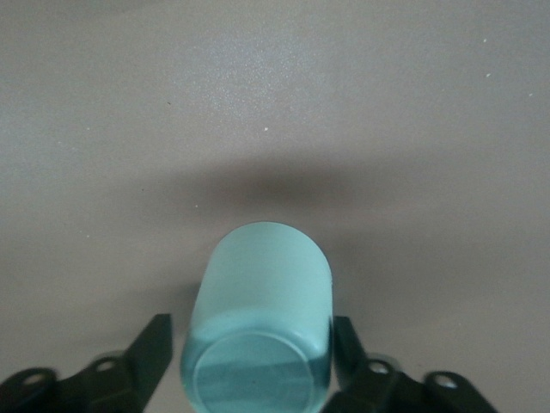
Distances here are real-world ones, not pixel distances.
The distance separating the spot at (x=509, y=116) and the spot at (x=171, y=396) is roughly twenty-six centimetres.
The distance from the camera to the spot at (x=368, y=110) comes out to seventeen centimetres.
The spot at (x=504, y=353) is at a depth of twenty centimetres.
